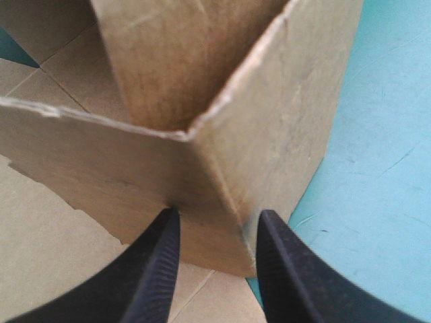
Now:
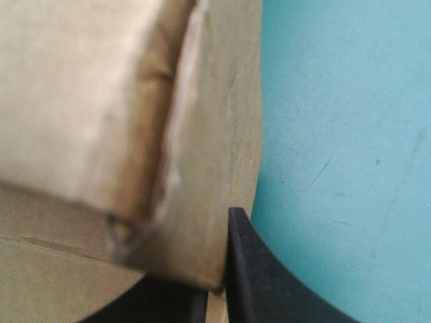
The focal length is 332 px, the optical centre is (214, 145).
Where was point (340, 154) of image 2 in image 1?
[425, 147]
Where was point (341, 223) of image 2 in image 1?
[413, 218]
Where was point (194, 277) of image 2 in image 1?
on the gripper
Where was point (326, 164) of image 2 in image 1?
[406, 154]
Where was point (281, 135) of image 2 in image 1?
[360, 115]
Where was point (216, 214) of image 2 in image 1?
moved
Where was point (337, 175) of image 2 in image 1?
[417, 168]
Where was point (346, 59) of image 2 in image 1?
out of view
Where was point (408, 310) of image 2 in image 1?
out of view
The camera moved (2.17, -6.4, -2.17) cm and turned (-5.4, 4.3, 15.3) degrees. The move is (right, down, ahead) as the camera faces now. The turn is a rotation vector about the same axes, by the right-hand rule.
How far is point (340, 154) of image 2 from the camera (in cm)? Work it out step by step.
Match in image 1: (425, 147)
Lens distortion: small
With the camera's turn undone = (425, 147) rotated by (5.4, -4.3, -15.3) degrees = (383, 66)
Disparity in y = 66 - 154 = -88 px
Pixels from centre = 66 - 145 = -79 px
Depth = (focal length * move down - pixels from centre * move ahead) / disparity = (332 * (-6.4) - (-79) * (-2.17)) / (-88) = (-2124.8 - 171.43) / (-88) = -2296.23 / (-88) = 26.1 cm
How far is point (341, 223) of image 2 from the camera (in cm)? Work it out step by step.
Match in image 1: (413, 218)
Lens distortion: small
With the camera's turn undone = (413, 218) rotated by (5.4, -4.3, -15.3) degrees = (387, 135)
Disparity in y = 135 - 223 = -88 px
Pixels from centre = 135 - 145 = -10 px
Depth = (focal length * move down - pixels from centre * move ahead) / disparity = (332 * (-6.4) - (-10) * (-2.17)) / (-88) = (-2124.8 - 21.7) / (-88) = -2146.5 / (-88) = 24.4 cm
